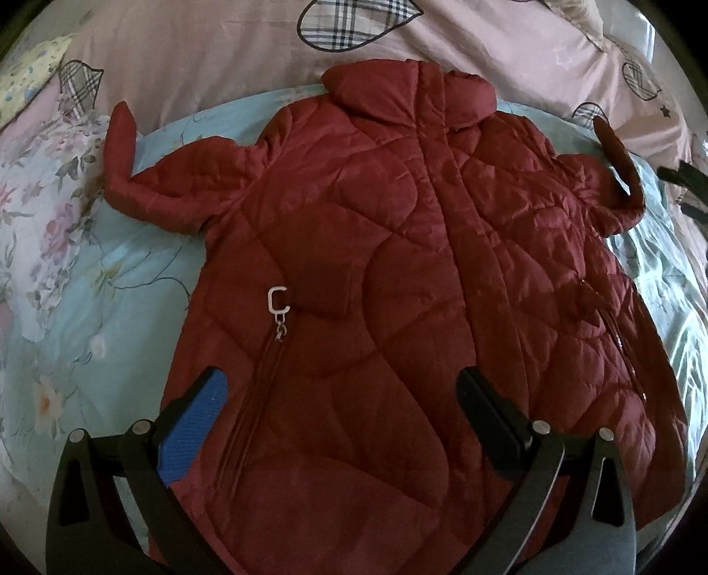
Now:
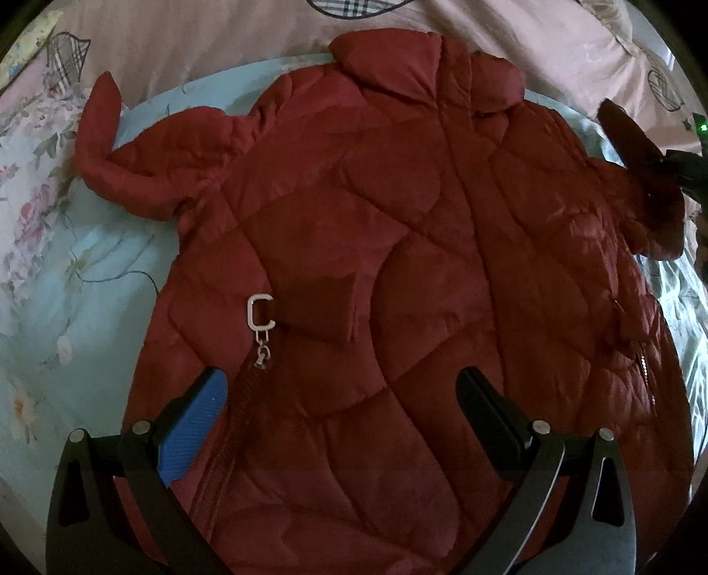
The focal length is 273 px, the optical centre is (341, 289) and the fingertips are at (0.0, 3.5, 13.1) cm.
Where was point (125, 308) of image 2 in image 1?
[158, 308]
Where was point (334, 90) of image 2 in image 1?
[328, 119]
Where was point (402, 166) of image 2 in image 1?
[385, 181]
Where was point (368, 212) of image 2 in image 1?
[358, 221]
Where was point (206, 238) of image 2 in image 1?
[230, 247]
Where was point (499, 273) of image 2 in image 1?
[468, 260]
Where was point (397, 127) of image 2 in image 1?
[381, 148]
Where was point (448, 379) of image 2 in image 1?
[425, 342]
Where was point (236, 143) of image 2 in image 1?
[250, 170]
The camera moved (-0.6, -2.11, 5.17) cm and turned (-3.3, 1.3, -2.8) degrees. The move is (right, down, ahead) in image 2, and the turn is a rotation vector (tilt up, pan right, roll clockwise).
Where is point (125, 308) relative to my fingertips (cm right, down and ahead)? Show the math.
In image 1: (158, 308)
Lens distortion: too large to triangulate
Depth ≈ 19.2 cm
Right of the camera ≈ -19.7 cm
Down from the camera ≈ 1.7 cm
Offset = (right, down, depth) - fingertips = (-19.7, 1.7, 19.2) - (0.0, 3.5, 13.1) = (-19.7, -1.8, 6.1) cm
Is that point where the fingertips would close? no
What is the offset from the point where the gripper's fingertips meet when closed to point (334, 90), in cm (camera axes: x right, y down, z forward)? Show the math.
In image 1: (328, 119)
Lens distortion: too large to triangulate
Depth ≈ 23.5 cm
Right of the camera ≈ -0.7 cm
Down from the camera ≈ -21.3 cm
Offset = (right, down, depth) - fingertips = (-0.7, -21.3, 23.5) - (0.0, 3.5, 13.1) = (-0.7, -24.8, 10.4) cm
Is that point where the fingertips would close? no
